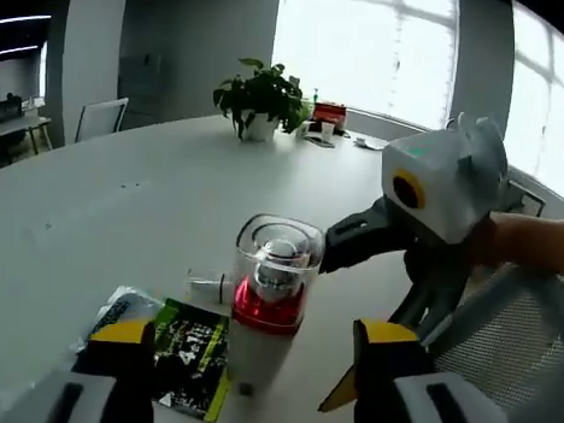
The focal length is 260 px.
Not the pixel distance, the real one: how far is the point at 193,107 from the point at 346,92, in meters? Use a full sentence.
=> The distance from the point at 193,107 to the point at 346,92 is 1.698 m.
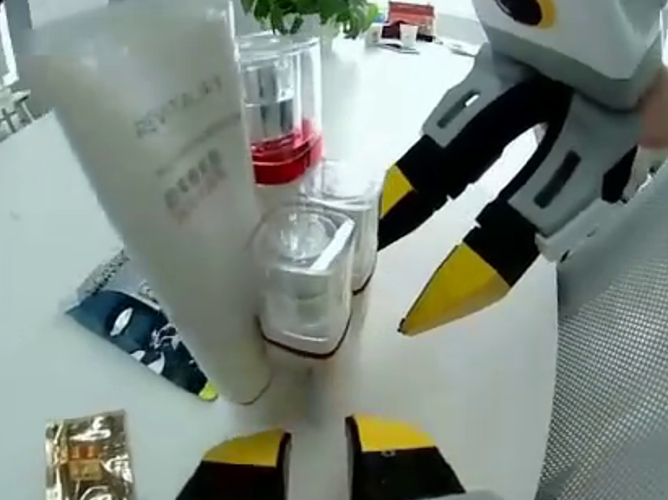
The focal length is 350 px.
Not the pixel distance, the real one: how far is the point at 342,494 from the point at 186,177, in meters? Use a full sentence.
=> The distance from the point at 342,494 to the point at 186,177 is 0.158 m.
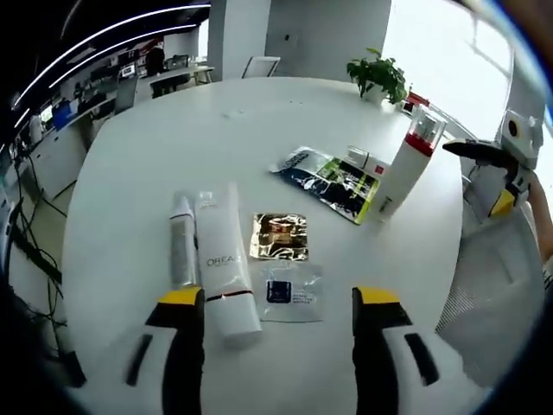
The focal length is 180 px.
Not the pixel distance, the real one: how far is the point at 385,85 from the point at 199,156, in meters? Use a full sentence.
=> The distance from the point at 385,85 to the point at 199,156 is 0.975 m.
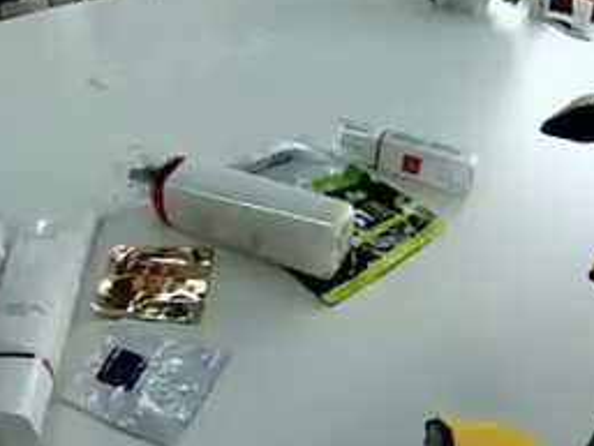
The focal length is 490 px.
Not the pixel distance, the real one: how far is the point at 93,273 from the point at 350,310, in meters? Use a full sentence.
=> The distance from the point at 93,273 to the point at 350,310 is 0.157 m.
